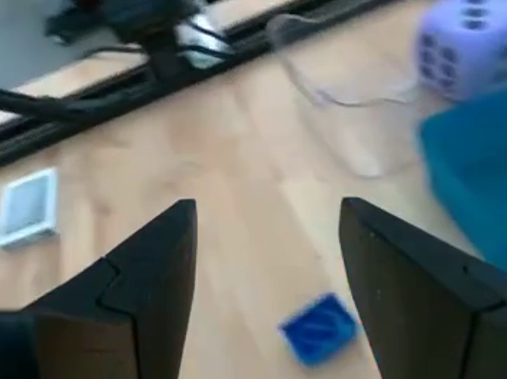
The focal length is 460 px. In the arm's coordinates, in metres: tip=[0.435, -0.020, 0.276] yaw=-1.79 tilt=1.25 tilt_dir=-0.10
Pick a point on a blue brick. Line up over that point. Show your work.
Blue brick: pixel (318, 326)
Going straight down, the gripper lands: below the picture
Gap right in the picture ≈ -0.020 m
Gap up in the picture ≈ 0.094 m
Picture right, in the arm's axes = (cos(yaw), sin(yaw)) = (cos(-1.79), sin(-1.79)) = (-0.217, -0.976)
Picture up, in the arm's axes = (-sin(yaw), cos(yaw)) = (0.976, -0.217)
Move = gap right · picture right + gap up · picture up = -0.020 · (-0.217, -0.976) + 0.094 · (0.976, -0.217) = (0.096, -0.001) m
Goal = tip + move = (0.435, -0.020) + (0.096, -0.001) = (0.531, -0.021) m
Length of the move = √(0.096² + (-0.001)²) = 0.096 m
Lined up before the move (within 0.02 m)? 0.096 ≥ 0.02, so no
